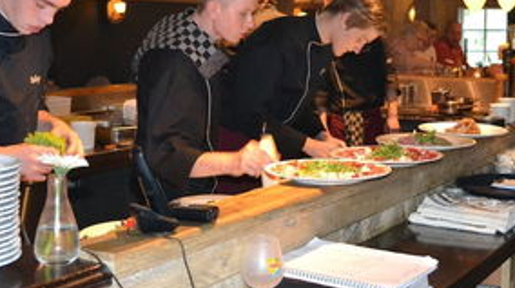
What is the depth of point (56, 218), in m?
1.672
